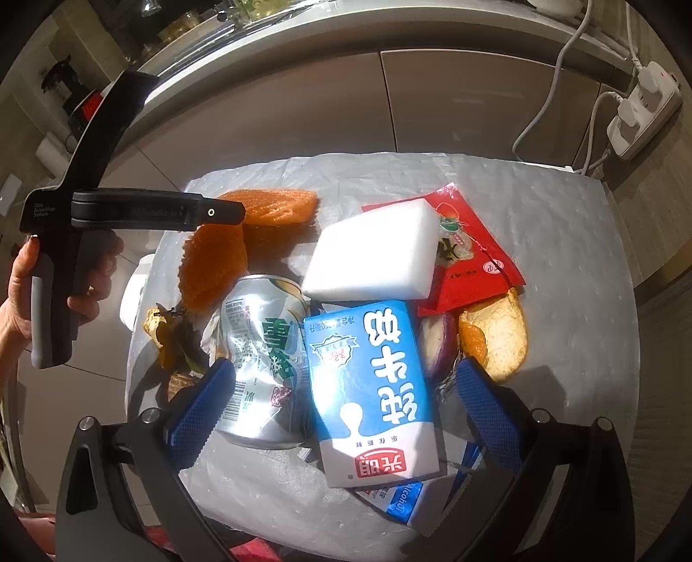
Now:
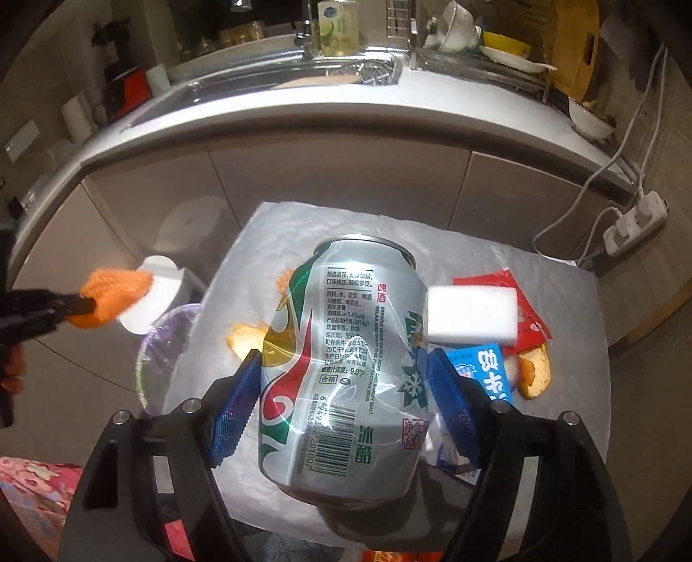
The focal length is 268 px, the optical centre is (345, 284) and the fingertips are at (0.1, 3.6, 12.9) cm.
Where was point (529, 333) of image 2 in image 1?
[480, 278]
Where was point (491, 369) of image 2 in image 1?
[387, 343]
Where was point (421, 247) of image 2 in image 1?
[330, 180]
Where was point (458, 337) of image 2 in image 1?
[342, 292]
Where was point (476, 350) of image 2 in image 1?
[364, 311]
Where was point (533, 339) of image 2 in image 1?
[491, 283]
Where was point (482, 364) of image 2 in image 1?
[371, 334]
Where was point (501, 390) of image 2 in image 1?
[403, 377]
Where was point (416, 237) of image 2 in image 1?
[327, 171]
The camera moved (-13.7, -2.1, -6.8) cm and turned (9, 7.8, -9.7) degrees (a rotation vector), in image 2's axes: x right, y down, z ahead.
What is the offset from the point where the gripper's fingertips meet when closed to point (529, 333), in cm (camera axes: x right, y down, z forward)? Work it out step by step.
In image 1: (480, 278)
Lens distortion: too large to triangulate
Depth ≈ 24.4 cm
Right of the camera ≈ 20.7 cm
Down from the camera ≈ 5.5 cm
From the fingertips = (right, down, depth) − fingertips = (20.7, 5.5, 24.4) − (0.1, 3.6, 12.9) = (20.6, 1.9, 11.5) cm
Between the fingers? no
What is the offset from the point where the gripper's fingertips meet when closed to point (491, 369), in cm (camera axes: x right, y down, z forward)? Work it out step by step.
In image 1: (387, 343)
Lens distortion: too large to triangulate
Depth ≈ 20.9 cm
Right of the camera ≈ 13.4 cm
Down from the camera ≈ 7.8 cm
From the fingertips = (right, down, depth) − fingertips = (13.4, 7.8, 20.9) − (0.1, 3.6, 12.9) = (13.3, 4.2, 8.0) cm
Between the fingers? no
